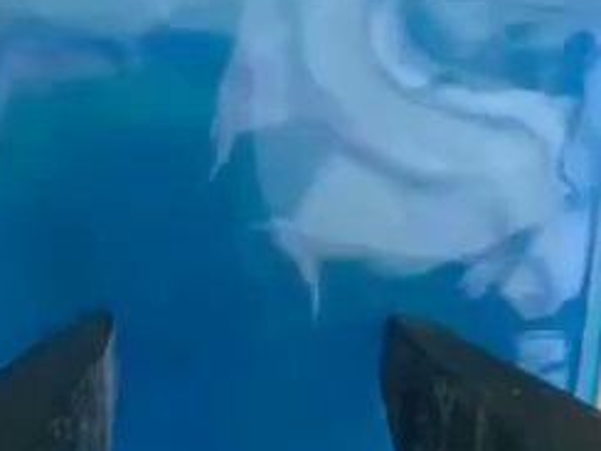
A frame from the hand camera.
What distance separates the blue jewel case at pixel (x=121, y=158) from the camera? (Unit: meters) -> 0.101 m
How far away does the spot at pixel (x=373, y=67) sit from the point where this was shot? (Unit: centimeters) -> 10.7 cm
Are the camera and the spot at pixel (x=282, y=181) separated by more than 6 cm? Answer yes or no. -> yes
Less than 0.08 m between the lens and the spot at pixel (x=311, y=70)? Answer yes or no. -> no
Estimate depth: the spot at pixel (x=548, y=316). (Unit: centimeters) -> 11.0 cm
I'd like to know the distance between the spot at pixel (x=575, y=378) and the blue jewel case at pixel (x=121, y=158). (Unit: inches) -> 2.6 in
